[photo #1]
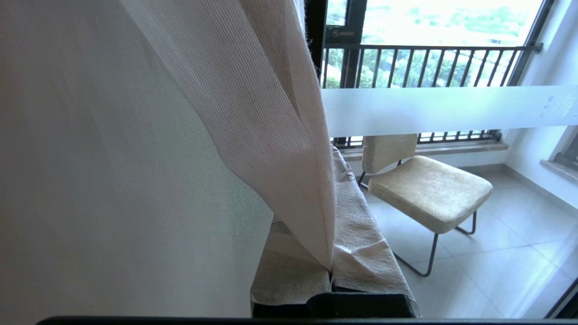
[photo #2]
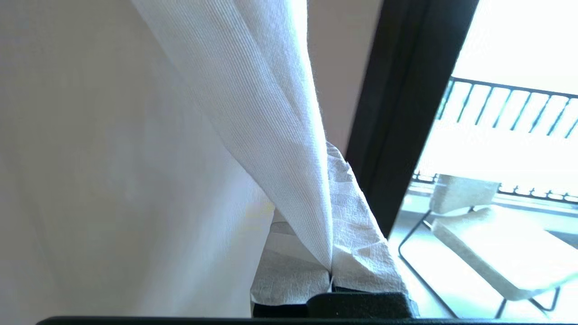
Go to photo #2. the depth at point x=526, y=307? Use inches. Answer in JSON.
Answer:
{"result_in": 63.2}
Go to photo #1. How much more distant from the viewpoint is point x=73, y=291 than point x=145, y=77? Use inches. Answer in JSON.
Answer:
{"result_in": 4.2}
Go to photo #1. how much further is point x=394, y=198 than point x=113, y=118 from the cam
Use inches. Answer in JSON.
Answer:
{"result_in": 52.9}
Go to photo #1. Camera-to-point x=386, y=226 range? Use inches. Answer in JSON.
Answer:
{"result_in": 75.6}
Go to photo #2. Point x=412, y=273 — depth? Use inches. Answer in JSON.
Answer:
{"result_in": 69.0}
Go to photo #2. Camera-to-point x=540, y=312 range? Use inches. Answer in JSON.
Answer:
{"result_in": 63.5}
